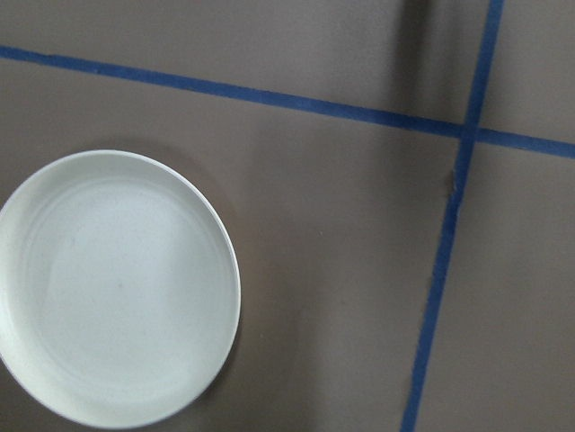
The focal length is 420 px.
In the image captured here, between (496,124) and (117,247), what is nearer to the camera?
(496,124)

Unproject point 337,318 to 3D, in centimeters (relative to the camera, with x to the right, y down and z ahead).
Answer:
(3.7, 7.8, 31.2)

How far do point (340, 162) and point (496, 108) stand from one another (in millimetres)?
116

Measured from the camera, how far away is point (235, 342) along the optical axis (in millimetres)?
324

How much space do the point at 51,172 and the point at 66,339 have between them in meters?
0.13

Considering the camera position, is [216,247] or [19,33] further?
[19,33]

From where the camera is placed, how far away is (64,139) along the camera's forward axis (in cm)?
33.4

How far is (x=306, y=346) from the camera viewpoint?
0.32 meters

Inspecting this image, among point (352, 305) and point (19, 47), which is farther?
point (19, 47)

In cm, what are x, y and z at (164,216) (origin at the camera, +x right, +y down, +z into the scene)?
(-9.6, 0.1, 32.1)

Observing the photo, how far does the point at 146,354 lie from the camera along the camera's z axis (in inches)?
12.82

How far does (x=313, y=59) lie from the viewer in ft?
1.01

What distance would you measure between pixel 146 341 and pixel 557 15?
1.260 feet

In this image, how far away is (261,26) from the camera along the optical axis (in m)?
0.31

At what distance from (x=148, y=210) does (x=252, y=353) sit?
137mm

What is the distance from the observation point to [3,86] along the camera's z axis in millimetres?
338

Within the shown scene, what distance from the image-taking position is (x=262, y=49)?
1.025ft

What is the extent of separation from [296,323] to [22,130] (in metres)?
0.27

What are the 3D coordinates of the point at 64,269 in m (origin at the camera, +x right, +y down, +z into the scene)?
(-0.179, 0.044, 0.331)

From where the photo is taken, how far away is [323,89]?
0.31m

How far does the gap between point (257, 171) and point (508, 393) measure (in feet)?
0.80
